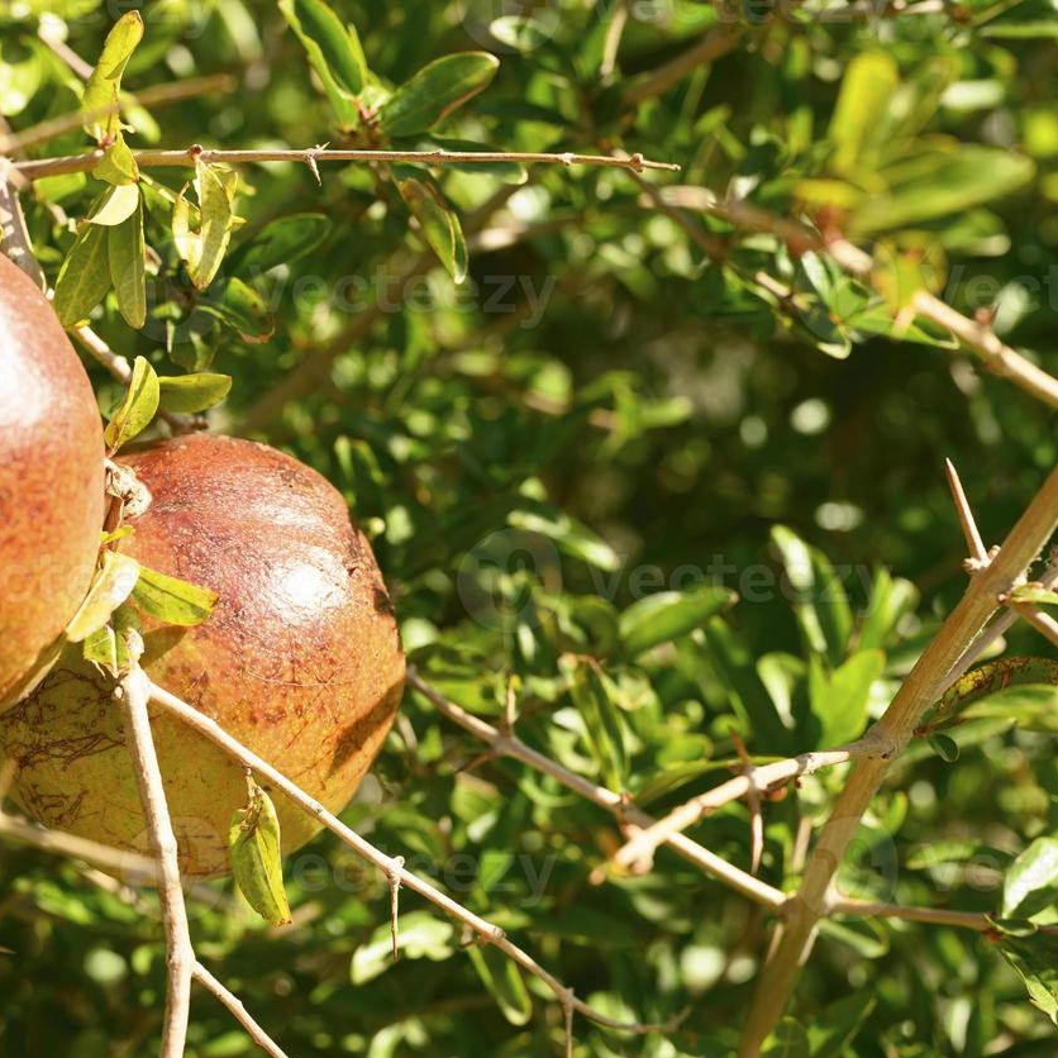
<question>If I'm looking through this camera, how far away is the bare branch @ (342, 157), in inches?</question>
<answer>16.7 inches</answer>
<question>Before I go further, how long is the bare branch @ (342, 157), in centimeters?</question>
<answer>12.6 centimeters</answer>
